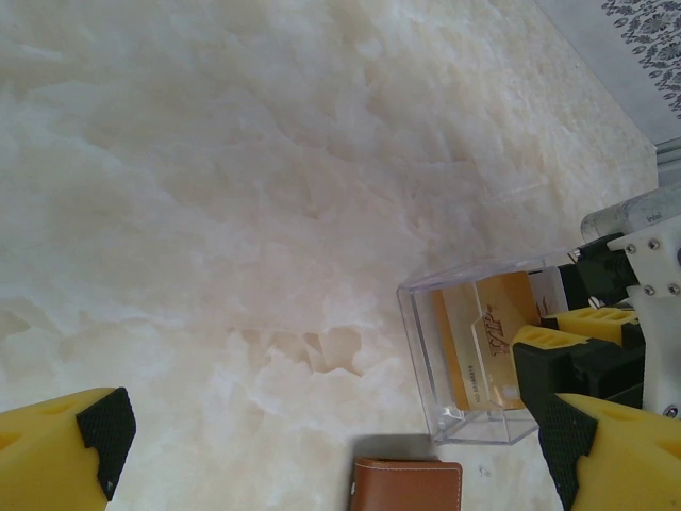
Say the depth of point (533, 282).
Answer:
10.1in.
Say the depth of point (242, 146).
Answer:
8.6in.
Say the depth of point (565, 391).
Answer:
7.3in.
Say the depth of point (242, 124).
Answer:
8.6in.
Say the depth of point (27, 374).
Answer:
5.9in.
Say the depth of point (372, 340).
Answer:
10.0in.
